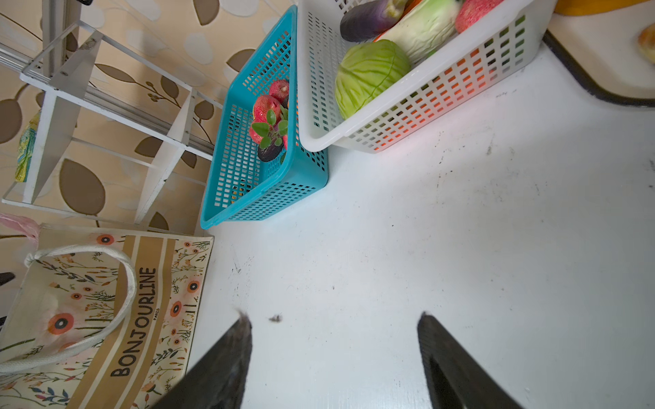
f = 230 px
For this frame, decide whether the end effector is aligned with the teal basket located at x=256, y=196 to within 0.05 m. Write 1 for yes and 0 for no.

0

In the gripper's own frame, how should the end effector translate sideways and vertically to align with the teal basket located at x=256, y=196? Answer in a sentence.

The sideways and vertical offset from the gripper's axis to the teal basket located at x=256, y=196 is 101 mm left and 46 mm down.

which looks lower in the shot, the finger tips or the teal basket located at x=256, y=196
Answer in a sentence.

The finger tips are lower in the shot.

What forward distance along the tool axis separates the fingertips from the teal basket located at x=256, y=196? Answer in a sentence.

The fingertips would draw even with the teal basket located at x=256, y=196 after a forward move of 210 mm.

